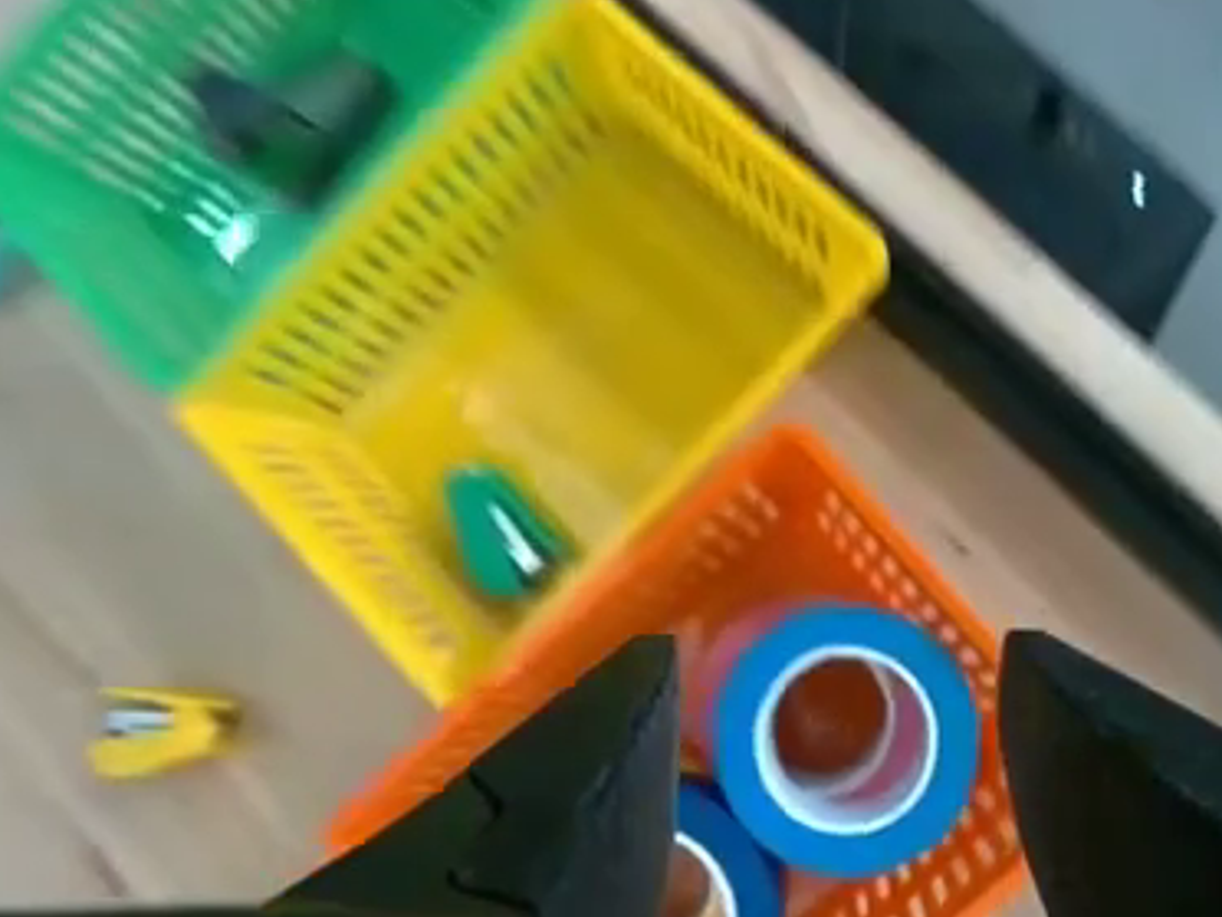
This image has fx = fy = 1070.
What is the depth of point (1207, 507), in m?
0.272
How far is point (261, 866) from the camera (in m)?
0.313
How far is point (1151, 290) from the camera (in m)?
0.668
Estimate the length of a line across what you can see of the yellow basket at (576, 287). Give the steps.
True span ≈ 15.2 cm
Opposite edges: (302, 555), (741, 115)
Apparent span = √((741 − 302)² + (555 − 115)²) = 622 px
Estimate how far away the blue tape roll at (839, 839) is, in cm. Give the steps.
True span ≈ 5.9 cm
Opposite edges: (842, 606), (842, 875)
Apparent span = 875 − 606 = 269 px
Depth = focal length × true span / apparent span = 1070 × 5.9 / 269 = 23.5 cm
